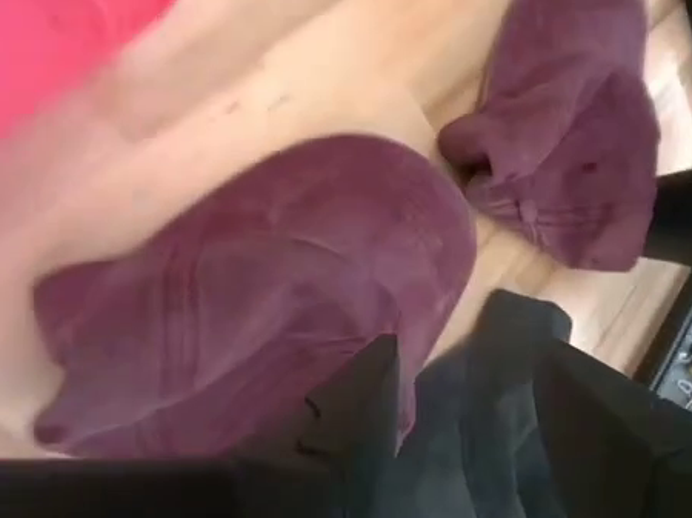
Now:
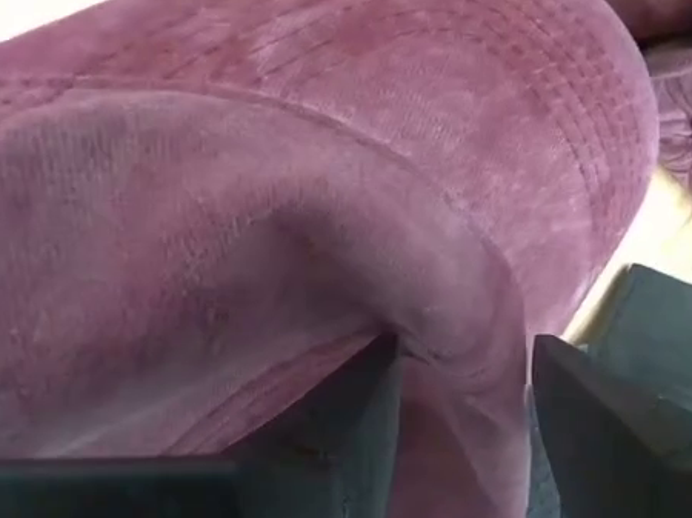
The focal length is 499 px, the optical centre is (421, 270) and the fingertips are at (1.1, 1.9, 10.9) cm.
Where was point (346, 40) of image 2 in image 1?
[309, 203]
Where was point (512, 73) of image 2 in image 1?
[386, 205]
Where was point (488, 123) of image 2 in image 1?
[376, 230]
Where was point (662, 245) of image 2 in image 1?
[516, 276]
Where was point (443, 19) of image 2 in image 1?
[352, 186]
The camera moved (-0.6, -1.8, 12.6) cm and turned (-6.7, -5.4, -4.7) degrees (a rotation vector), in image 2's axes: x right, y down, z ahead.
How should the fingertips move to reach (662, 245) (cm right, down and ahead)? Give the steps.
Same point in image 1: (516, 276)
Lens distortion: small
Corrected for the turn = (516, 276) rotated by (6.7, 5.4, 4.7) degrees = (568, 227)
Disparity in x = 568 − 662 = -94 px
Pixels from centre = 568 − 421 = 147 px
Depth = (focal length × move right − pixels from centre × move ahead) ÷ disparity = (499 × (-0.6) − 147 × 12.6) ÷ (-94) = (-299.4 − 1852.2) ÷ (-94) = -2151.6 ÷ (-94) = 22.9 cm
Right of the camera = (x − centre x) × depth ÷ focal length = (662 − 421) × 22.9 ÷ 499 = 11.1 cm
Down from the camera = (y − centre y) × depth ÷ focal length = (245 − 270) × 22.9 ÷ 499 = -1.1 cm
From the fingertips = (right, down, depth) − fingertips = (11.1, -1.1, 22.9) − (1.1, 1.9, 10.9) = (10.0, -3.0, 12.0) cm
Between the fingers? no
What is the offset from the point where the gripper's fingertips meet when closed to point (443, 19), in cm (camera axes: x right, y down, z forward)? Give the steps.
Same point in image 1: (352, 186)
Lens distortion: small
Corrected for the turn = (352, 186) rotated by (6.7, 5.4, 4.7) degrees = (408, 122)
Disparity in y = 122 − 19 = 103 px
Pixels from centre = 122 − 270 = -148 px
Depth = (focal length × move down − pixels from centre × move ahead) ÷ disparity = (499 × (-1.8) − (-148) × 12.6) ÷ 103 = (-898.2 − (-1864.8)) ÷ 103 = 966.6 ÷ 103 = 9.4 cm
Right of the camera = (x − centre x) × depth ÷ focal length = (443 − 421) × 9.4 ÷ 499 = 0.4 cm
Down from the camera = (y − centre y) × depth ÷ focal length = (19 − 270) × 9.4 ÷ 499 = -4.7 cm
From the fingertips = (right, down, depth) − fingertips = (0.4, -4.7, 9.4) − (1.1, 1.9, 10.9) = (-0.7, -6.6, -1.5) cm
Between the fingers? no
